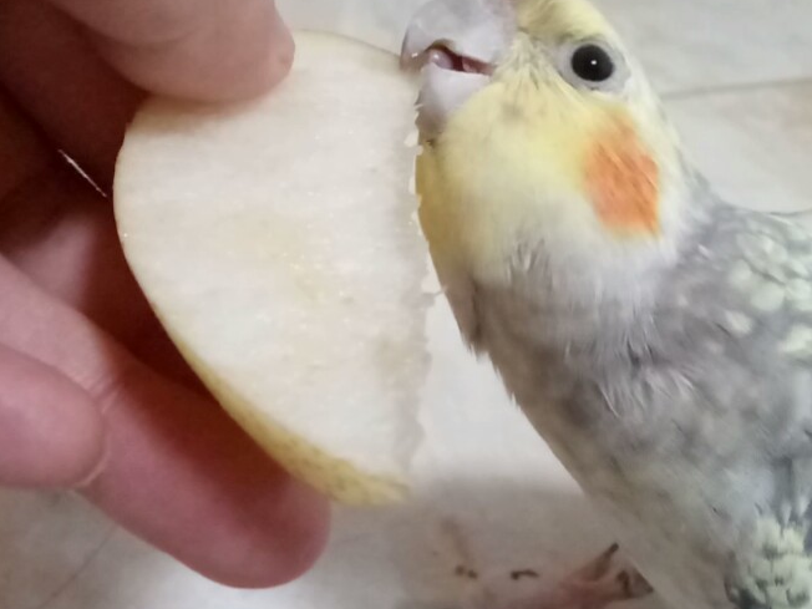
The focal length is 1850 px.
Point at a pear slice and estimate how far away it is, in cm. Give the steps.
Position in the image: (294, 260)
Endpoints: (257, 100), (350, 503)
Size in the image = √((350 − 257)² + (503 − 100)²) = 414 px
Real size ≈ 4.8 cm
Depth = focal length × real size ÷ size in the image = 1850 × 4.8 ÷ 414 = 21.4 cm
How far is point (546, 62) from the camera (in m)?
0.208
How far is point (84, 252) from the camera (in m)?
0.244
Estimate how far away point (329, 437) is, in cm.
20.3
